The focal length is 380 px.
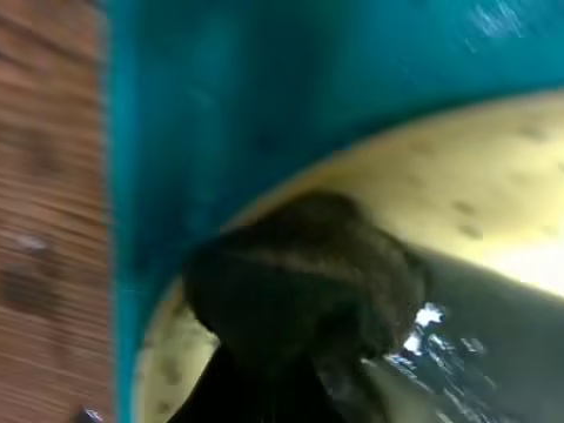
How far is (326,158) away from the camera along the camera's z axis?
8.9 cm

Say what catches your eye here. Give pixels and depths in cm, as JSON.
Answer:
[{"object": "dark wet wad", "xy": [304, 282], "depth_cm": 8.4}, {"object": "yellow-green plate", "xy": [492, 166], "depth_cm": 8.4}]

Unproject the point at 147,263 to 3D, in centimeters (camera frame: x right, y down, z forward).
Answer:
(-3.7, 1.5, 10.4)

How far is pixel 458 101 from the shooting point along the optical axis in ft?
0.26

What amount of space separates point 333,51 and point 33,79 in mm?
72

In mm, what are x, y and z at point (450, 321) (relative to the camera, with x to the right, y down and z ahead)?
(43, 28, 99)

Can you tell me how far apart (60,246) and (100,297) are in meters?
0.02

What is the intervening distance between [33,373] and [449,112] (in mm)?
156

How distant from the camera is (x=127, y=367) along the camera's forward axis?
0.12 meters

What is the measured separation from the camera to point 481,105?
0.263 ft

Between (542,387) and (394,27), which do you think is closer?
(394,27)

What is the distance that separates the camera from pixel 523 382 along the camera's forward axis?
0.10 meters

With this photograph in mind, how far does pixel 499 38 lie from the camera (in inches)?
2.94

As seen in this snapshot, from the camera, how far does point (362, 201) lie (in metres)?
0.09

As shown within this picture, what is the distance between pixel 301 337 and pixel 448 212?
0.04m

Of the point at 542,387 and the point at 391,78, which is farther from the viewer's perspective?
the point at 542,387

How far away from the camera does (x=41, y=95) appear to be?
0.298ft
